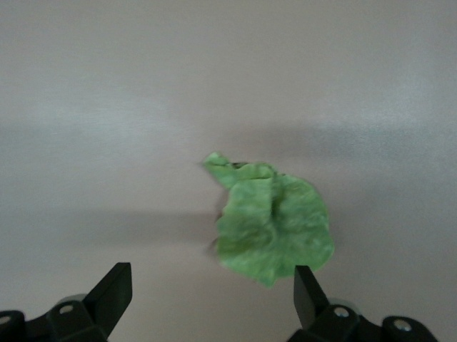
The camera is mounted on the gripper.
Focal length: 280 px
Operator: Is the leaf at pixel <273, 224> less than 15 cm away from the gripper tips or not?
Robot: Yep
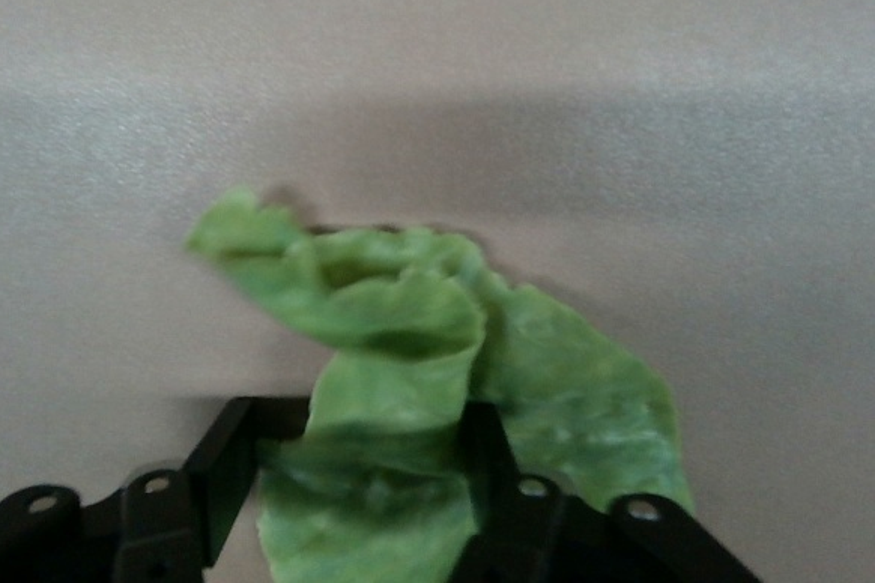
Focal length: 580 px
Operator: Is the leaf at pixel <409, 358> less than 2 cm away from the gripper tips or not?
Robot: Nope
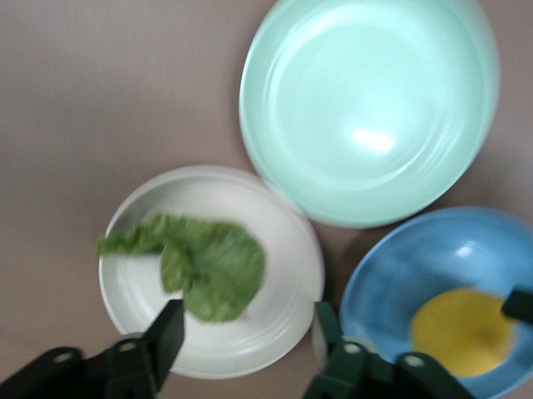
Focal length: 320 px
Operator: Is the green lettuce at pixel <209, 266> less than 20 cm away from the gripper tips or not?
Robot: Yep
